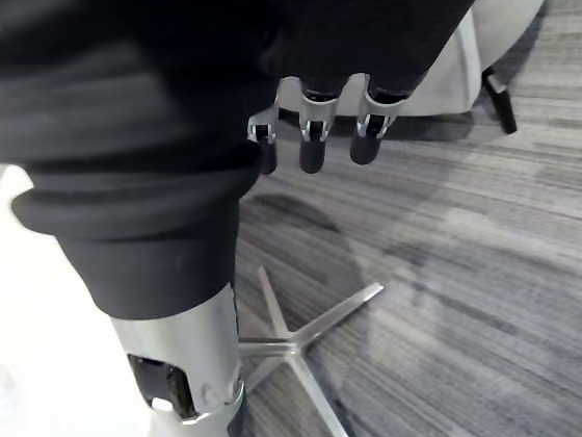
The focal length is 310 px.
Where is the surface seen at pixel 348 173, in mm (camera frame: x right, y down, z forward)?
(143, -111, 787)

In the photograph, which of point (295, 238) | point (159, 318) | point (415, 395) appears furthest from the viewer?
point (295, 238)

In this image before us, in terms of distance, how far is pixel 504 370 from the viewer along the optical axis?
1.652ft

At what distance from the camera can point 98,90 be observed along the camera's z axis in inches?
1.68

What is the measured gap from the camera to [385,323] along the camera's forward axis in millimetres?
620

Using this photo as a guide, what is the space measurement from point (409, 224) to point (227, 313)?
643mm

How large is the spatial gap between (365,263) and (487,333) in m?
0.243

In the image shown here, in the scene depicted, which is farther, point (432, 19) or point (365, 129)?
point (365, 129)

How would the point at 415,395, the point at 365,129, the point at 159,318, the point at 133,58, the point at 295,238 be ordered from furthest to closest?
the point at 295,238, the point at 415,395, the point at 365,129, the point at 159,318, the point at 133,58

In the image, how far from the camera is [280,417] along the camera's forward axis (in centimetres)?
67.2

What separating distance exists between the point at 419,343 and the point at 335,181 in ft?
1.344

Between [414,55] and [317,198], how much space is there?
0.733m

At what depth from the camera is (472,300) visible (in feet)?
1.837

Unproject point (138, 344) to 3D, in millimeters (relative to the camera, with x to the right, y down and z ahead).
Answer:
(-32, 27, 64)

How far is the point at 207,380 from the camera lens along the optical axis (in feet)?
0.242

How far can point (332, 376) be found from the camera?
2.092 feet

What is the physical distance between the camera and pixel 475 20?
38.3 cm

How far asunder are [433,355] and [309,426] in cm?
28.8

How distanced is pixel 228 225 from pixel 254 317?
78.7 centimetres

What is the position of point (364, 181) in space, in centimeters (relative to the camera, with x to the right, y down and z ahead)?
(17.4, -8.7, 75.6)

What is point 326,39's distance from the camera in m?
0.065

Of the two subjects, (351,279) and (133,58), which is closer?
(133,58)

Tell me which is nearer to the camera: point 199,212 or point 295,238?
point 199,212
